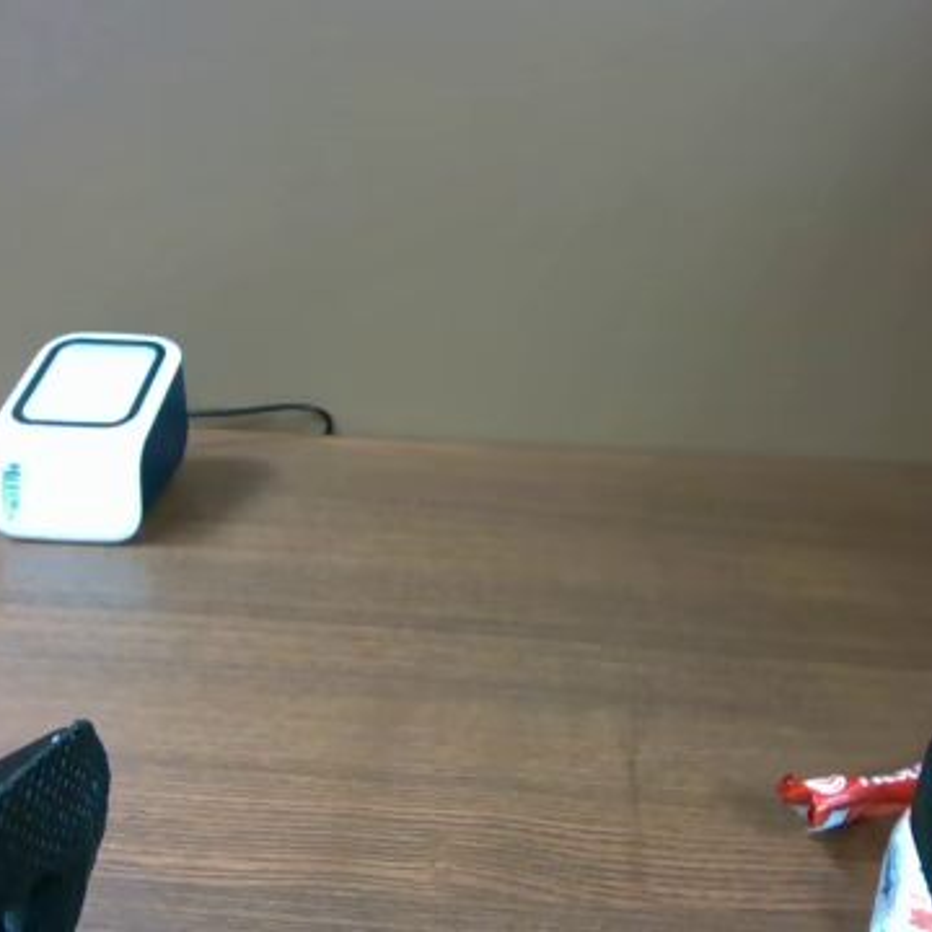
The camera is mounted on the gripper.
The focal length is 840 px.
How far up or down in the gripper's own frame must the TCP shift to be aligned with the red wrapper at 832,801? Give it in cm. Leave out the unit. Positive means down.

17.0

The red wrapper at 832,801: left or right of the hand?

right

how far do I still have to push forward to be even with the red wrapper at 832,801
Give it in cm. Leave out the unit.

15.7

